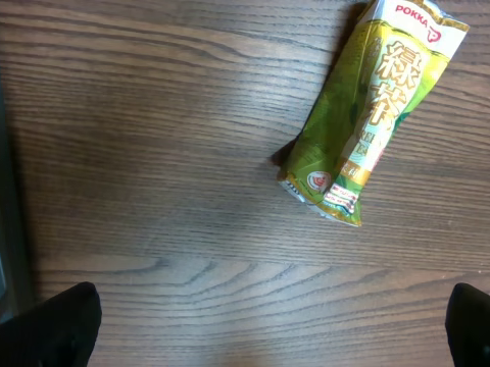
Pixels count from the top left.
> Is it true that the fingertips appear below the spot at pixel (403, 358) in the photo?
No.
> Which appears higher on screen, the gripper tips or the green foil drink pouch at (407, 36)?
The green foil drink pouch at (407, 36) is higher in the camera image.
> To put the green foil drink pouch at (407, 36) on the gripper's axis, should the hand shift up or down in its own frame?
Go up.
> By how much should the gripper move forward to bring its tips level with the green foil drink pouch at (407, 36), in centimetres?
I'd say 11.9cm.
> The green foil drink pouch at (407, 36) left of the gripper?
no
